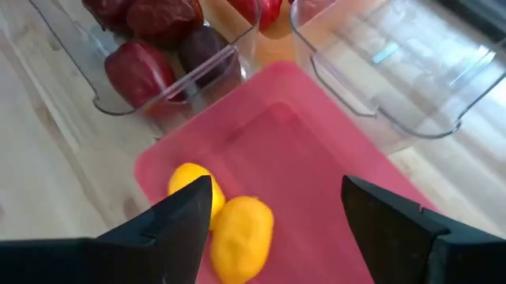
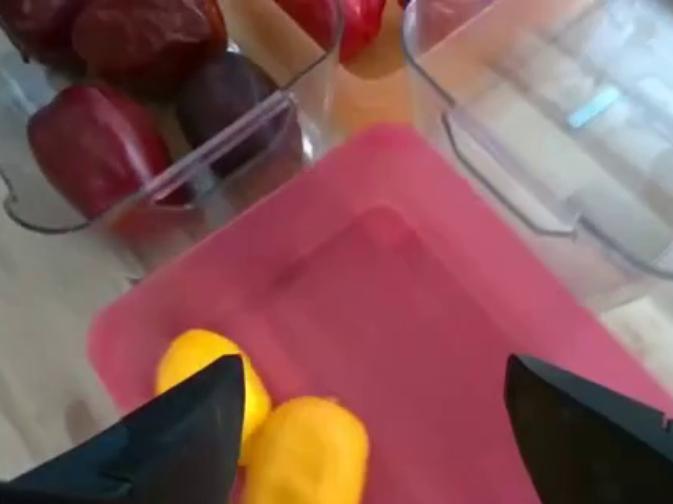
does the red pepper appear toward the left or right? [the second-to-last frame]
Left
